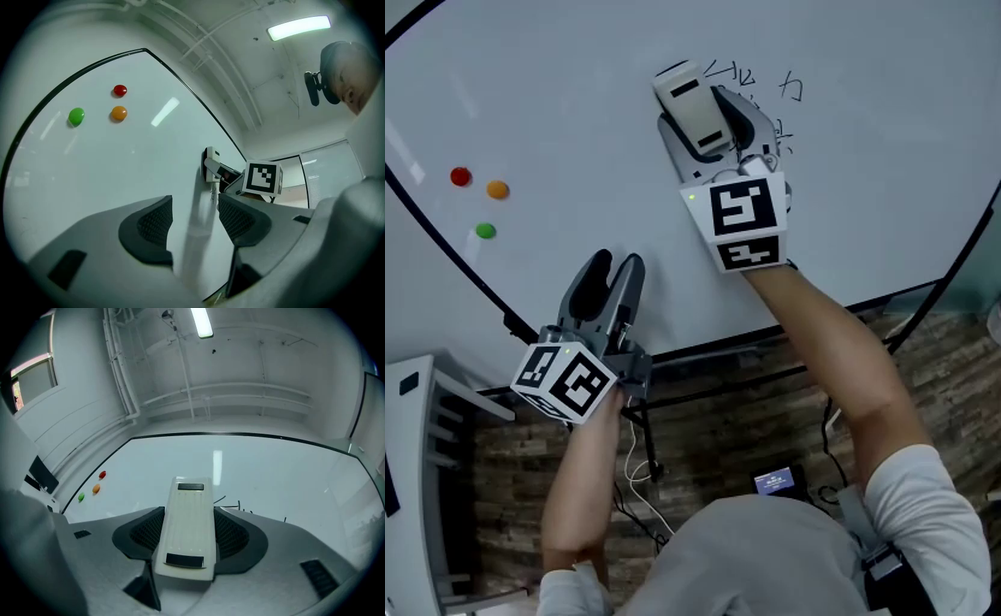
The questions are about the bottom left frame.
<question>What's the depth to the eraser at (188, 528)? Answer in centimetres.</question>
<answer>7.5 centimetres</answer>
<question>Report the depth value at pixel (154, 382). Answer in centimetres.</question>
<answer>169.9 centimetres</answer>
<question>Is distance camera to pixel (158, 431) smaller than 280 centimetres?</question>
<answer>Yes</answer>
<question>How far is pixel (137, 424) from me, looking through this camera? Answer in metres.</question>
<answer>2.022 metres</answer>
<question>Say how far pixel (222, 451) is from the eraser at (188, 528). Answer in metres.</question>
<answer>0.180 metres</answer>
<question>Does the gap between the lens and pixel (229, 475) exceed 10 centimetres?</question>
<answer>Yes</answer>
